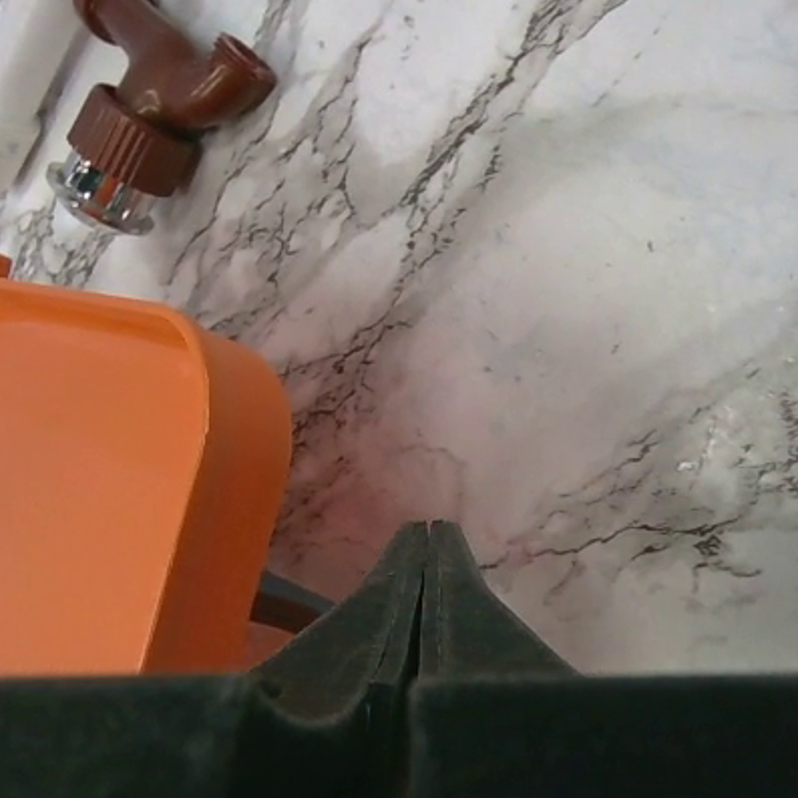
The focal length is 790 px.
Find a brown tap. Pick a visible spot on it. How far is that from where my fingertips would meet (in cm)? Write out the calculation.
Where the fingertips would meet: at (431, 542), depth ≈ 14.9 cm
Brown tap: at (139, 127), depth ≈ 25.8 cm
Forward = object depth - fingertip depth = 25.8 - 14.9 = 10.9 cm
Right of the fingertips ≈ -10.1 cm
Down from the fingertips ≈ -12.2 cm
Straight-line distance = √(forward² + right² + down²) = √(10.9² + (-10.1)² + (-12.2)²) = 19.2 cm
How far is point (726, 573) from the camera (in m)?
0.17
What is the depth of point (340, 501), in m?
0.24
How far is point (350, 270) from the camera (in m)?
0.24
